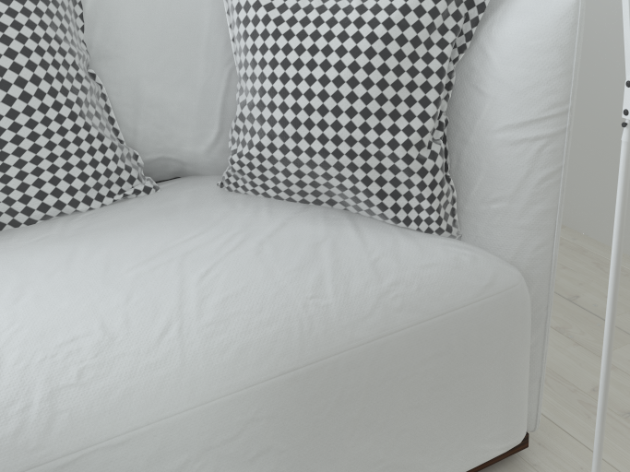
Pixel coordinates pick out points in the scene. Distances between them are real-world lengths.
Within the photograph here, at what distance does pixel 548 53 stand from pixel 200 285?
569 mm

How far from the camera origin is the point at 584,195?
2.11 meters

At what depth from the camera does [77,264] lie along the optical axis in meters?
1.14

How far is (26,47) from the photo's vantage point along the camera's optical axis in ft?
4.14

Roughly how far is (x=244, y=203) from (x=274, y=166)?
8 centimetres

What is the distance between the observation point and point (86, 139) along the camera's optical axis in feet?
4.26

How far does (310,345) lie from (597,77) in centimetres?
125

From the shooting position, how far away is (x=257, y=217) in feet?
4.14

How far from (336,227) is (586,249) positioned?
1.06 meters

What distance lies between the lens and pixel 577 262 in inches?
78.9

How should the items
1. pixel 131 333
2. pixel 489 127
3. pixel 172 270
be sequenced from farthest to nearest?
1. pixel 489 127
2. pixel 172 270
3. pixel 131 333

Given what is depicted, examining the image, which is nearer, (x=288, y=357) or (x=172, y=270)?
(x=288, y=357)

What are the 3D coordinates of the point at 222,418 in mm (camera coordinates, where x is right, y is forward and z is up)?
(-114, 1013, -226)

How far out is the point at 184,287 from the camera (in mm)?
1088

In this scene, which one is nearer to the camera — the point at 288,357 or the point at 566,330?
the point at 288,357

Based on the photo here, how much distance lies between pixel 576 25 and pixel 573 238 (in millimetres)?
1116

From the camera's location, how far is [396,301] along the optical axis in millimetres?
1123

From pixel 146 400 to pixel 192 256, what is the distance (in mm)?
241

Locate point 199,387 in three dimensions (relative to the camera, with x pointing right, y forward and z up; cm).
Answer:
(-14, 100, -19)

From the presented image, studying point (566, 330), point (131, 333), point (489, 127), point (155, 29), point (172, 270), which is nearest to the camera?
point (131, 333)

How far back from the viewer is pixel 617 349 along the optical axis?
1647 mm

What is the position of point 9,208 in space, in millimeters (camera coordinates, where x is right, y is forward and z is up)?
(-464, 1269, 41)

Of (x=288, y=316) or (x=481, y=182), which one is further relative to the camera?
(x=481, y=182)
